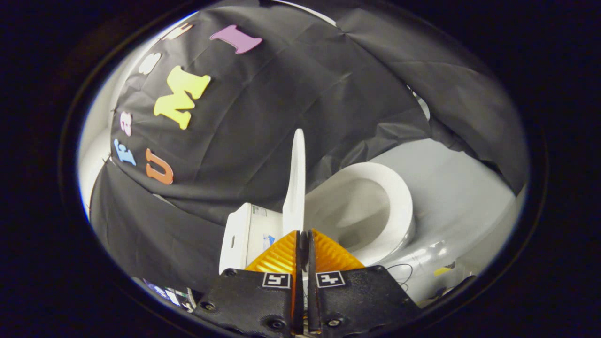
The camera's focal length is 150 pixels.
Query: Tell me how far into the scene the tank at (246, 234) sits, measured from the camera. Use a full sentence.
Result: The z-distance from the camera to the tank at (246, 234) is 43.6 centimeters.
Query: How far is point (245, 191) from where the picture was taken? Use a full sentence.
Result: The distance between the lens and point (245, 191) is 113.3 centimeters.
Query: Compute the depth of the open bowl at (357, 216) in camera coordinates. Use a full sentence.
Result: Seen from the camera, the open bowl at (357, 216) lies at a depth of 54.0 centimeters.
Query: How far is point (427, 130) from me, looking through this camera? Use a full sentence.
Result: In this image, the depth of point (427, 130) is roughly 73.2 centimeters.
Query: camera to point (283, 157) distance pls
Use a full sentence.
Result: Looking through the camera, point (283, 157) is about 102.1 centimeters away.
